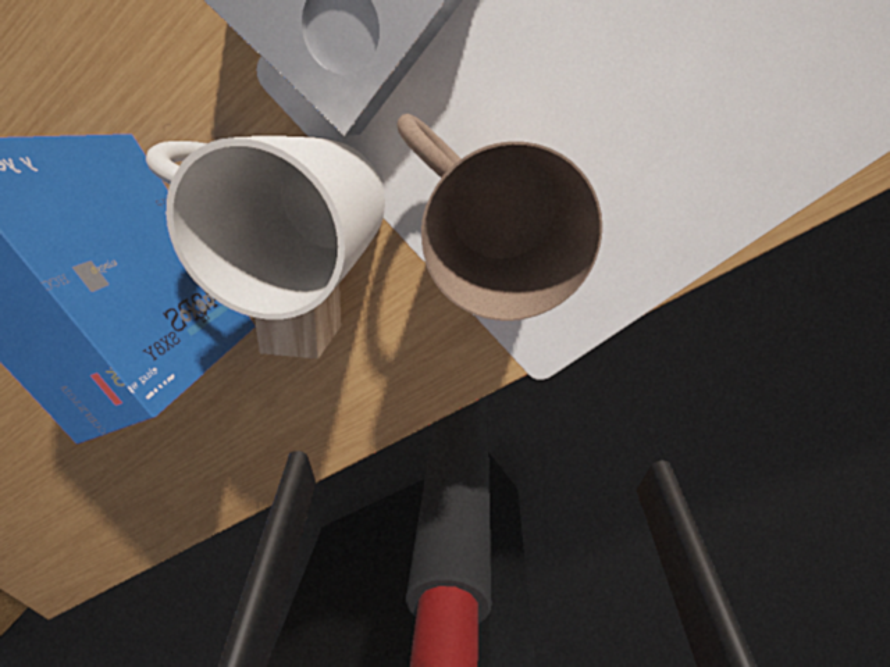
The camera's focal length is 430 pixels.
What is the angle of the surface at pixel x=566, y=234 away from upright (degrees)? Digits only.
6

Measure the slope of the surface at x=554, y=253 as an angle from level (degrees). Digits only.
84

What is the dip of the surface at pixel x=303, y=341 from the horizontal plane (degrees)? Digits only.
0

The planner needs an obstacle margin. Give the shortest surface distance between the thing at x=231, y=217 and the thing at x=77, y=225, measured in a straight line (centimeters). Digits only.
5.7

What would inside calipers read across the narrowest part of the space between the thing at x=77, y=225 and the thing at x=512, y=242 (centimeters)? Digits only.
17.0

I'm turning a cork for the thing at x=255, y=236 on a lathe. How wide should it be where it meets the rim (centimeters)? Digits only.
7.7

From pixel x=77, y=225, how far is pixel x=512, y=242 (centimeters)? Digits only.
25.5

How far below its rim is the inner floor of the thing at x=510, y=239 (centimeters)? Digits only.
8.8

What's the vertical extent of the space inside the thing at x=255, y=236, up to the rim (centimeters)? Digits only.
11.0

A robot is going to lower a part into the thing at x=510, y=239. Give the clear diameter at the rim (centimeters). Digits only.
8.5

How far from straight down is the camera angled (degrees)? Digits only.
26

